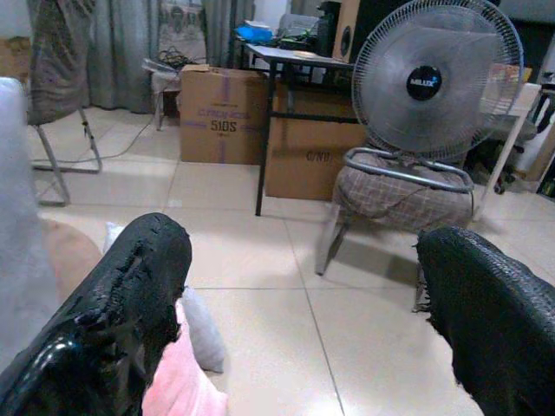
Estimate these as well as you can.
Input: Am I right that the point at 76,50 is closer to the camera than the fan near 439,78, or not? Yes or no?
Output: No
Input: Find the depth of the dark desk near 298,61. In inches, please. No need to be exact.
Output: It's 50 inches away.
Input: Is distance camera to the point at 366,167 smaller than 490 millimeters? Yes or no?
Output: No
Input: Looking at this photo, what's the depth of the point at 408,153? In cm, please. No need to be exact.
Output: Maybe 123 centimeters.
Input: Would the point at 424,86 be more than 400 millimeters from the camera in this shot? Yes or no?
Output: Yes
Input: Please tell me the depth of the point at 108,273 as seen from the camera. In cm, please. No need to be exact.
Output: About 7 centimeters from the camera.
